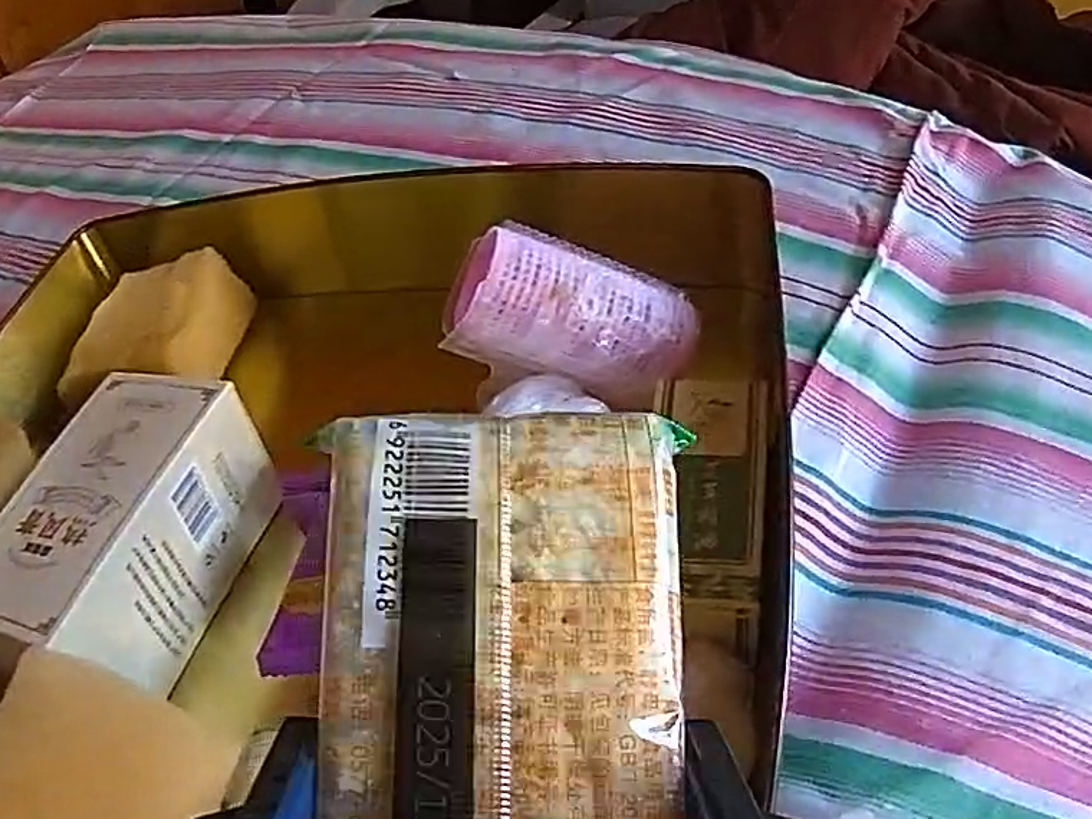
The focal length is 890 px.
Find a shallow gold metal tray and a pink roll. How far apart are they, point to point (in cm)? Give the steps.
Shallow gold metal tray: pixel (352, 263), depth ≈ 32.4 cm
Pink roll: pixel (536, 302), depth ≈ 22.4 cm
Gap in the image plane ≈ 7.6 cm
Depth gap = 32.4 - 22.4 = 10.0 cm
Straight-line distance = √(gap in the image plane² + depth gap²) = √(7.6² + 10.0²) = 12.6 cm
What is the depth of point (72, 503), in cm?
22.1
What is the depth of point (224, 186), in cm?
42.1
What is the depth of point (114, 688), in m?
0.177
